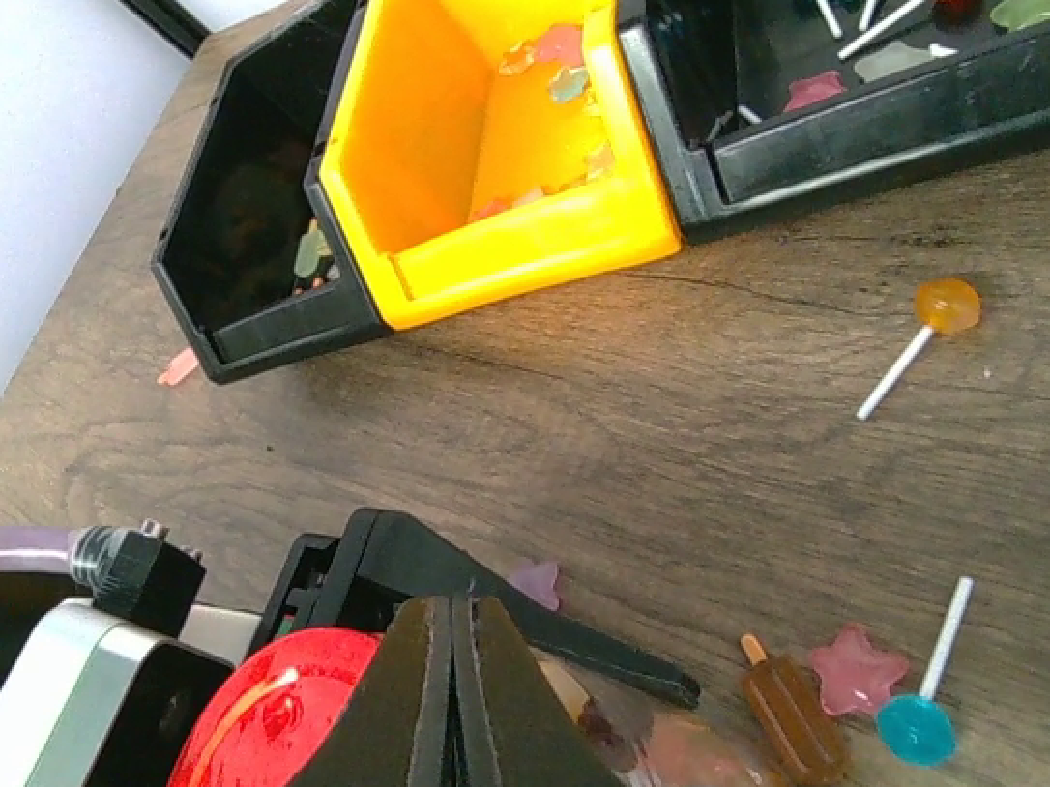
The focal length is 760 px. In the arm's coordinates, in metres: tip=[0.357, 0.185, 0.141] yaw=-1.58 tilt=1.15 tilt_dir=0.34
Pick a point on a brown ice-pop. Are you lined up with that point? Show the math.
Brown ice-pop: at (809, 743)
Where the gripper would land if it went straight down: (768, 755)
Gap right in the picture ≈ 0.010 m
Gap up in the picture ≈ 0.002 m
Picture right, in the arm's axes = (cos(yaw), sin(yaw)) = (cos(-1.58), sin(-1.58)) = (-0.009, -1.000)
Picture up, in the arm's axes = (-sin(yaw), cos(yaw)) = (1.000, -0.009)
Move = gap right × picture right + gap up × picture up = 0.010 × (-0.009, -1.000) + 0.002 × (1.000, -0.009) = (0.002, -0.010) m
Target = tip + move = (0.357, 0.185) + (0.002, -0.010) = (0.359, 0.175) m
Distance to move = √(0.002² + (-0.010)²) = 0.010 m
Lined up (within 0.02 m)? 0.010 < 0.02, so yes
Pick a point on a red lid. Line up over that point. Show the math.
Red lid: at (279, 704)
Where the gripper would land if it went straight down: (768, 755)
Gap right in the picture ≈ -0.033 m
Gap up in the picture ≈ -0.004 m
Picture right, in the arm's axes = (cos(yaw), sin(yaw)) = (cos(-1.58), sin(-1.58)) = (-0.009, -1.000)
Picture up, in the arm's axes = (-sin(yaw), cos(yaw)) = (1.000, -0.009)
Move = gap right × picture right + gap up × picture up = -0.033 × (-0.009, -1.000) + (-0.004) × (1.000, -0.009) = (-0.004, 0.033) m
Target = tip + move = (0.357, 0.185) + (-0.004, 0.033) = (0.353, 0.218) m
Distance to move = √((-0.004)² + 0.033²) = 0.033 m
Lined up before the move (within 0.02 m)? 0.033 ≥ 0.02, so no
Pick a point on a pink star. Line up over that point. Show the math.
Pink star: at (855, 671)
Where the gripper would land if it went straight down: (768, 755)
Gap right in the picture ≈ 0.023 m
Gap up in the picture ≈ 0.016 m
Picture right, in the arm's axes = (cos(yaw), sin(yaw)) = (cos(-1.58), sin(-1.58)) = (-0.009, -1.000)
Picture up, in the arm's axes = (-sin(yaw), cos(yaw)) = (1.000, -0.009)
Move = gap right × picture right + gap up × picture up = 0.023 × (-0.009, -1.000) + 0.016 × (1.000, -0.009) = (0.016, -0.023) m
Target = tip + move = (0.357, 0.185) + (0.016, -0.023) = (0.373, 0.162) m
Distance to move = √(0.016² + (-0.023)²) = 0.028 m
Lined up before the move (within 0.02 m)? 0.028 ≥ 0.02, so no
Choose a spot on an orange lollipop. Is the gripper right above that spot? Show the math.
Orange lollipop: at (946, 304)
Where the gripper would land if it went straight down: (768, 755)
Gap right in the picture ≈ 0.070 m
Gap up in the picture ≈ 0.098 m
Picture right, in the arm's axes = (cos(yaw), sin(yaw)) = (cos(-1.58), sin(-1.58)) = (-0.009, -1.000)
Picture up, in the arm's axes = (-sin(yaw), cos(yaw)) = (1.000, -0.009)
Move = gap right × picture right + gap up × picture up = 0.070 × (-0.009, -1.000) + 0.098 × (1.000, -0.009) = (0.097, -0.071) m
Target = tip + move = (0.357, 0.185) + (0.097, -0.071) = (0.454, 0.114) m
Distance to move = √(0.097² + (-0.071)²) = 0.120 m
Lined up (within 0.02 m)? 0.120 ≥ 0.02, so no
